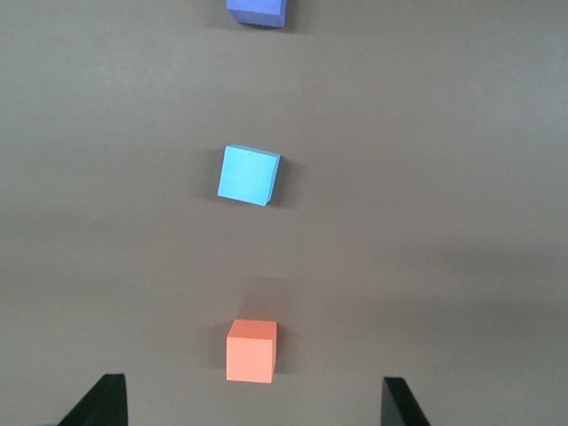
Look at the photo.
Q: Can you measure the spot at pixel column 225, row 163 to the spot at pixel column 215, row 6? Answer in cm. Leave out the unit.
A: 19.6
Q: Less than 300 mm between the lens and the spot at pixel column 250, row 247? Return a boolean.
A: False
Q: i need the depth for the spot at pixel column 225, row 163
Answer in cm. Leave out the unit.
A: 51.7
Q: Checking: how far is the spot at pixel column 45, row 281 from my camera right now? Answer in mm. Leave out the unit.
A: 625
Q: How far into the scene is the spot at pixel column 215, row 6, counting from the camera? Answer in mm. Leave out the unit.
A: 539
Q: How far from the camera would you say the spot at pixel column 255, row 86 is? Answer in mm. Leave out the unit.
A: 554
